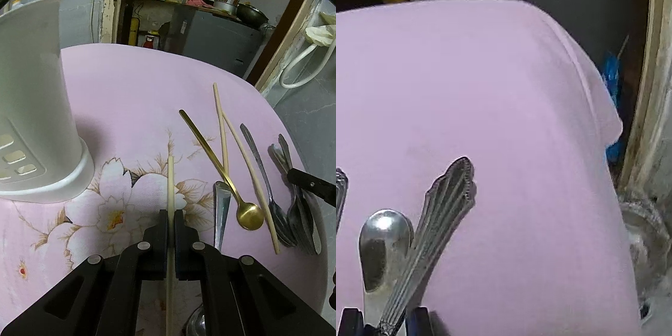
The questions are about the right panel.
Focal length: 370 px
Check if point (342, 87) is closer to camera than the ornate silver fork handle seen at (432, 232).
No

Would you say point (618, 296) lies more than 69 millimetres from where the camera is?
Yes

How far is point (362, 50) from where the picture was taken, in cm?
24.4 centimetres

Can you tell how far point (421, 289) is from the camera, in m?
0.131 metres

